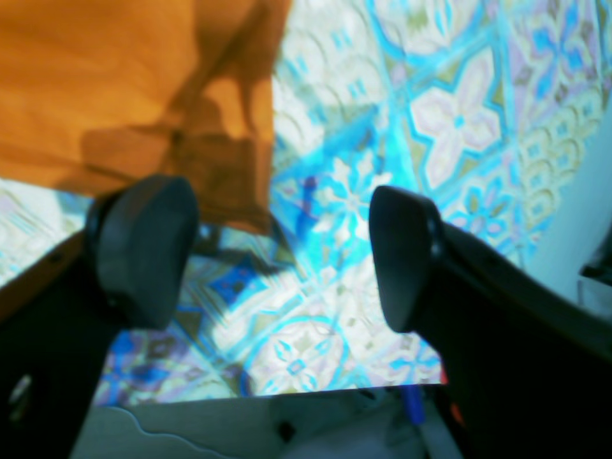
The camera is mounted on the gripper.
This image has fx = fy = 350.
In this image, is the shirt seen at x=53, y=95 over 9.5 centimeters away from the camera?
yep

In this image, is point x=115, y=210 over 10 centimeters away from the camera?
nope

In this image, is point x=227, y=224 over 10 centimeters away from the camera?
yep

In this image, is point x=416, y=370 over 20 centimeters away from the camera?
yep

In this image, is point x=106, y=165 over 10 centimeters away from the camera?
yep

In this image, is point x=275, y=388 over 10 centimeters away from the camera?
yep

